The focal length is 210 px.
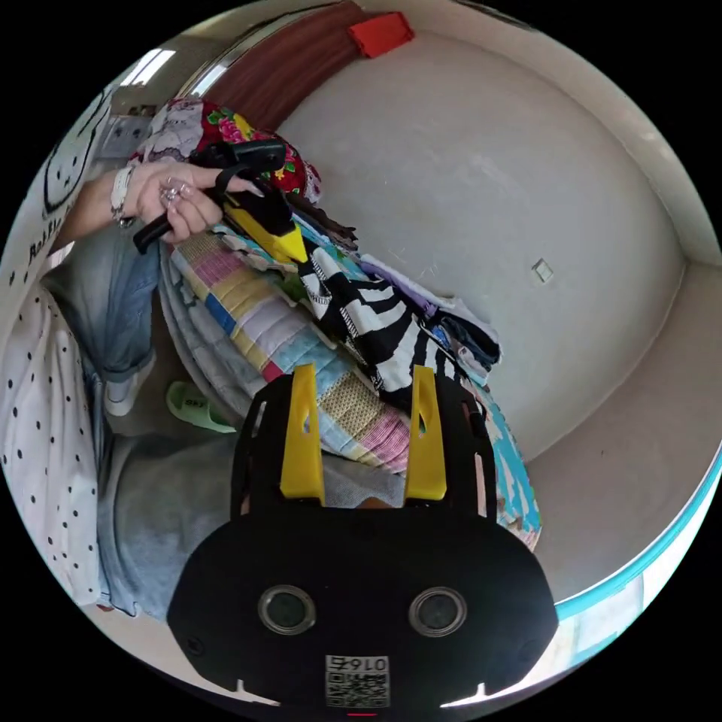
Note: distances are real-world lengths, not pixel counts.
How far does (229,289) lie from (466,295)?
1121mm

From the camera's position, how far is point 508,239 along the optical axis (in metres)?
0.849

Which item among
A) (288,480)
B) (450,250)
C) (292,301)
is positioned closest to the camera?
(288,480)

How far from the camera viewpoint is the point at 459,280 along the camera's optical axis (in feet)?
3.350

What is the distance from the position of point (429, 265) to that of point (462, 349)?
21.40 inches

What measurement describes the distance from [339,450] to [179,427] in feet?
1.947

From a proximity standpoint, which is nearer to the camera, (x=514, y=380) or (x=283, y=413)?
(x=283, y=413)

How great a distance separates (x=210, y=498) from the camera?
163 mm

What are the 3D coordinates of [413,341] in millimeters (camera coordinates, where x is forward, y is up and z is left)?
(447, 55, -107)

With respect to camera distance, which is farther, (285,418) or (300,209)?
(300,209)

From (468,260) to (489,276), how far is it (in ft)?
0.456

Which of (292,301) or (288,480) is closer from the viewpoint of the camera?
(288,480)

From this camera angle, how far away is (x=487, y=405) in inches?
25.10

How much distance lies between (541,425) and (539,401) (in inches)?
8.11

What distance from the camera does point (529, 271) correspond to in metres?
0.871

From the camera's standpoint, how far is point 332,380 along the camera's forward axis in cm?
26.7

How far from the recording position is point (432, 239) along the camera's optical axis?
3.247ft

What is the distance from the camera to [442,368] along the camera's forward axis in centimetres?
48.3

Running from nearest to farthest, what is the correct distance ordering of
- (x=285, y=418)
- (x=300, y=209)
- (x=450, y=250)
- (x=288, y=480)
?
(x=288, y=480), (x=285, y=418), (x=300, y=209), (x=450, y=250)

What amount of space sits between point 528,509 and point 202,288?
0.712 m

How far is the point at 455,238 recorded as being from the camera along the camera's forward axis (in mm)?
947

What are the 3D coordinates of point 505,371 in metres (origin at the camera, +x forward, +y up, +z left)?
(1.109, -0.032, -0.852)

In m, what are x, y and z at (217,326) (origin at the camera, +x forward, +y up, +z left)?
(0.276, 0.062, 0.224)
